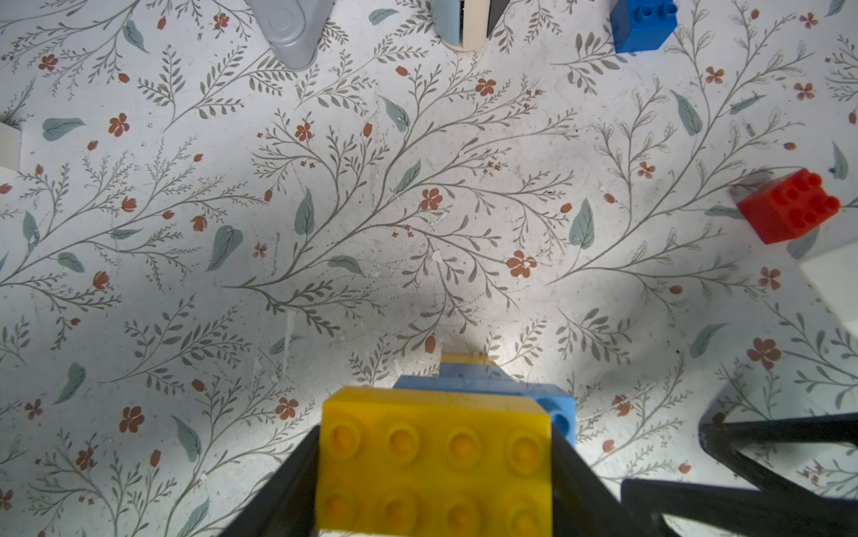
Operator: Figure out the distance from the fingertips to the yellow block @ (434, 456).
Robot: 1.7 centimeters
